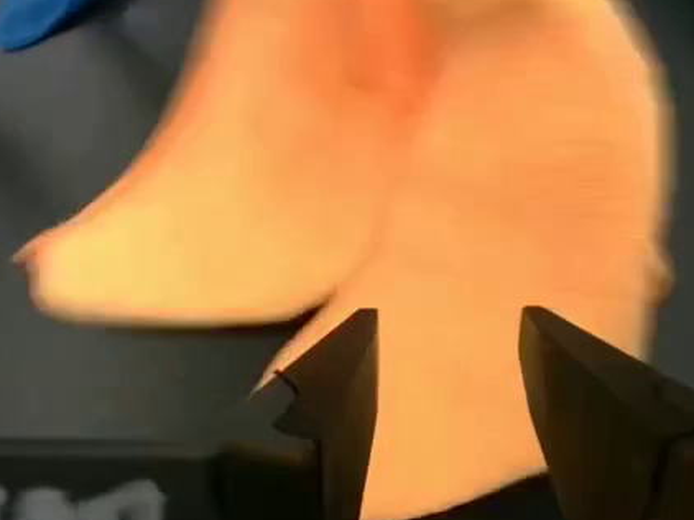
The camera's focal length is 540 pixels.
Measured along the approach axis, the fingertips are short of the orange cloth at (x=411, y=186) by 109 millimeters.
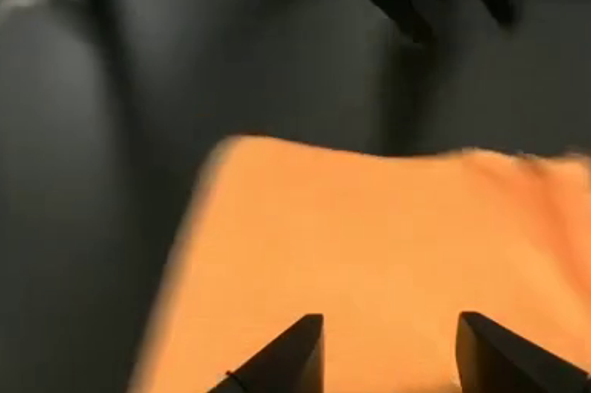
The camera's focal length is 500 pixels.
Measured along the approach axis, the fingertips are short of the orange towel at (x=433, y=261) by 109 millimeters.
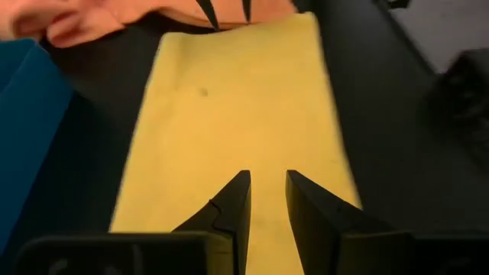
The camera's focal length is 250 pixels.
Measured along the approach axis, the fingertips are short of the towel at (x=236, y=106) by 170 millimeters.
